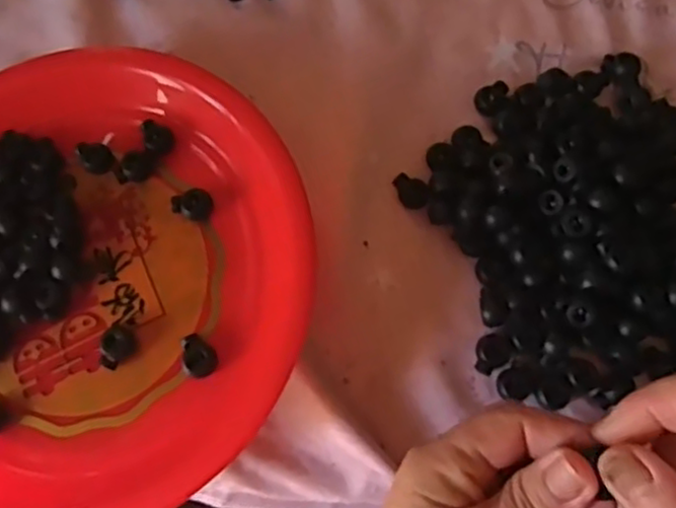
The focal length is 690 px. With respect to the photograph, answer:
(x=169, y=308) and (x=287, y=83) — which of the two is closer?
(x=169, y=308)

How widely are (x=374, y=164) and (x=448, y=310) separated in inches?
3.79

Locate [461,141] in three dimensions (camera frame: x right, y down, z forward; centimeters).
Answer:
(7.4, -6.8, 41.7)

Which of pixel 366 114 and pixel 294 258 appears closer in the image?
pixel 294 258

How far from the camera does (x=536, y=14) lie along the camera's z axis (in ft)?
1.443

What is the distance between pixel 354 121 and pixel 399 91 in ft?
0.114

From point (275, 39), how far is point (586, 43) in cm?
19.6

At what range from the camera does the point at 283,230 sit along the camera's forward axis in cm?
36.5

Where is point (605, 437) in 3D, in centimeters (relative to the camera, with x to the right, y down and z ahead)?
(9.9, 6.8, 27.2)

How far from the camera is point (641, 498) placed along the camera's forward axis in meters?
0.255

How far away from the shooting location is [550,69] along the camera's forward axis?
0.430m

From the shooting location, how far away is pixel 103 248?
385mm

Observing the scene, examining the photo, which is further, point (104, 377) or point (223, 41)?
point (223, 41)

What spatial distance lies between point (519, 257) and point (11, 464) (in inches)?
11.31

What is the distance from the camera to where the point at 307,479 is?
15.04 inches

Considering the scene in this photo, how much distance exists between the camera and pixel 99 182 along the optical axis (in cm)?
39.5

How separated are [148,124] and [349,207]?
128 mm

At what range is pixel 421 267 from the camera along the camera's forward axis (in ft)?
1.343

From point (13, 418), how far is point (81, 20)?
0.249 meters

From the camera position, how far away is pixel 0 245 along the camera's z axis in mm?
377

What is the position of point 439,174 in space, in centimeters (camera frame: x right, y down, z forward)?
(5.9, -4.7, 41.1)
